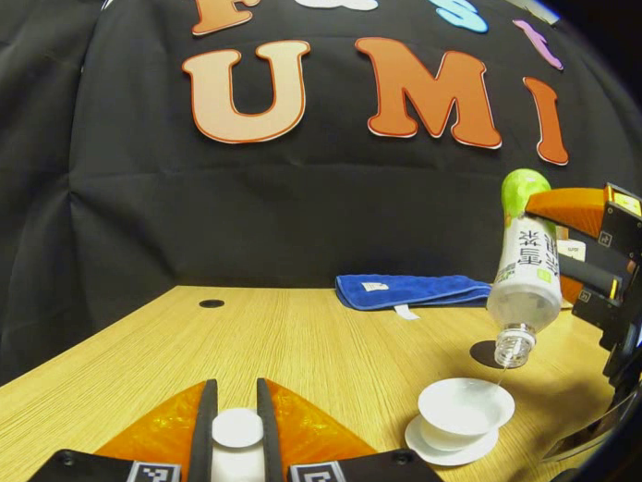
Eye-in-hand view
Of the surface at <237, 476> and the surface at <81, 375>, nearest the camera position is the surface at <237, 476>.
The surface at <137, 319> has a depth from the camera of 18 inches.
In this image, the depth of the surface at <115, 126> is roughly 22 inches.
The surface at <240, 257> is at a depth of 29 inches.
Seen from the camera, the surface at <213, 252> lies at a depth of 28 inches.
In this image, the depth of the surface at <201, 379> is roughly 12 inches.
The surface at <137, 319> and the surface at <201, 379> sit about 10 inches from each other.
